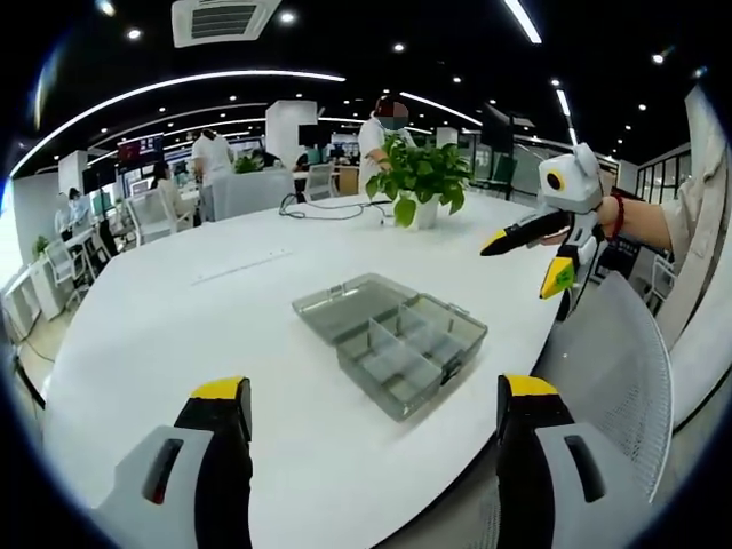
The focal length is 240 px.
the point at [232, 118] z distance from camera: 4475 millimetres.
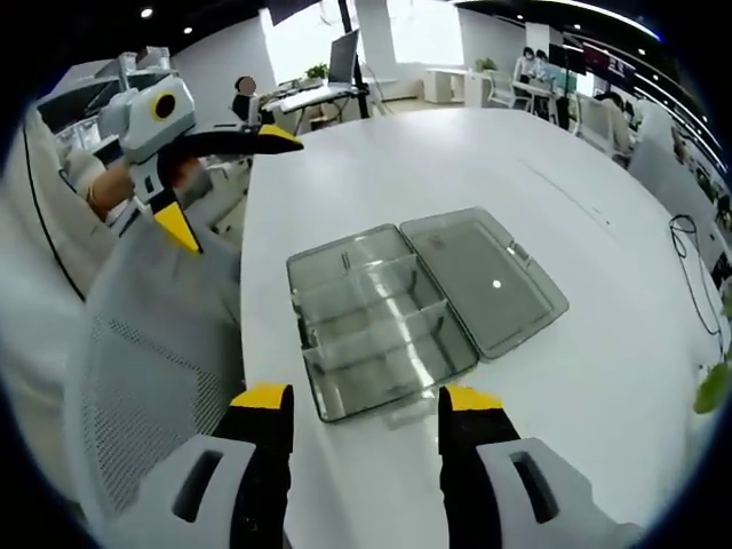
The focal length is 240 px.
the point at [363, 216] z distance from camera: 328 millimetres.
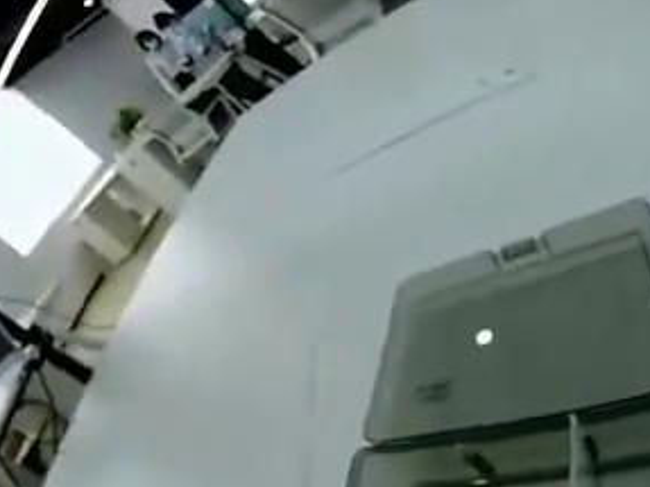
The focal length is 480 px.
the point at [148, 10] z distance from camera: 5017 millimetres.
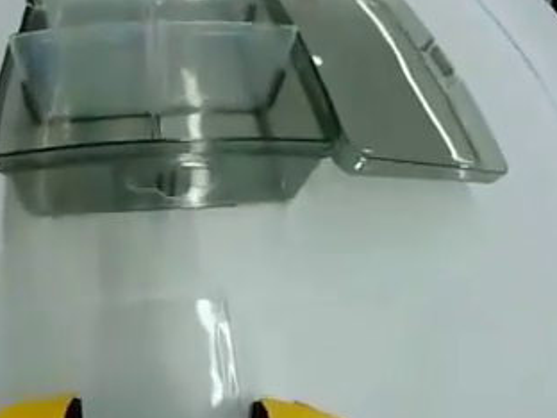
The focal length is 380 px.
the point at [184, 83] z distance from camera: 151 millimetres.
